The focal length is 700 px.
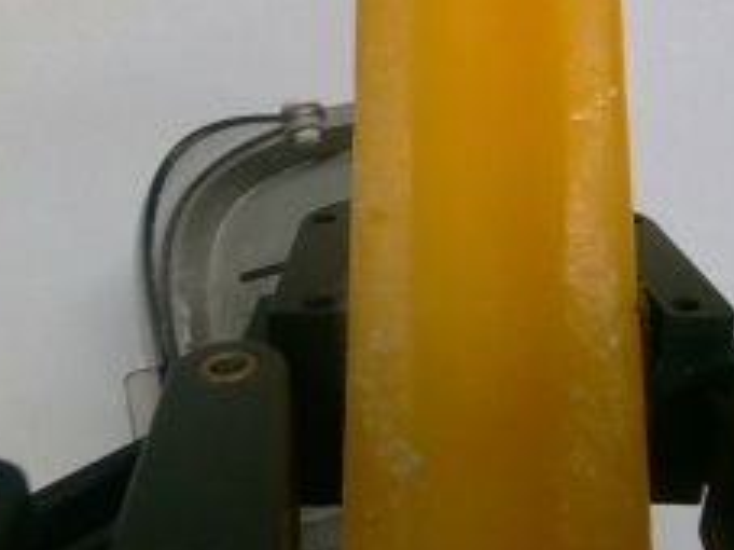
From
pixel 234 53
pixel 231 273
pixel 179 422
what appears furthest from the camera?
pixel 234 53

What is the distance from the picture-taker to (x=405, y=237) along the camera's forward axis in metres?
0.080

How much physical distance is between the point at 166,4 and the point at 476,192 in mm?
172

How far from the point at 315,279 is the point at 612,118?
0.042 m

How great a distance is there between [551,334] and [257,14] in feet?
0.580

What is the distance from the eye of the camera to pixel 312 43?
0.219 meters

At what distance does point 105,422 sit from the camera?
0.189m

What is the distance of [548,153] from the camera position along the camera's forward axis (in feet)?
0.263

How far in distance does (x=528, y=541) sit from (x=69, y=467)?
14.9 cm

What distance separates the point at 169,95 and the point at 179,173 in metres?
0.070

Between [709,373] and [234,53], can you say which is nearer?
[709,373]

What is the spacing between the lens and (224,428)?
0.068 m

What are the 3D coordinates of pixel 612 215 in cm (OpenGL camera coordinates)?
(2.8, 0.7, -7.8)

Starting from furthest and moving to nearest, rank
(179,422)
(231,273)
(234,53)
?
1. (234,53)
2. (231,273)
3. (179,422)

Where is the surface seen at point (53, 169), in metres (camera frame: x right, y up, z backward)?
(-0.087, 0.030, -0.205)

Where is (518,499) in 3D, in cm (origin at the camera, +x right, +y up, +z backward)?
(1.6, -2.3, -7.2)

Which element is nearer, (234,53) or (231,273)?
(231,273)

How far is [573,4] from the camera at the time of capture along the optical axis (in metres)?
0.084

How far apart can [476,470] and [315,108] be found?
10.8 centimetres

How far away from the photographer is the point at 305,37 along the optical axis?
0.219 m

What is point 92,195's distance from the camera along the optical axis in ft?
0.669

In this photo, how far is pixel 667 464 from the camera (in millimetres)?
83

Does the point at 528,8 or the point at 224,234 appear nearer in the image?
the point at 528,8
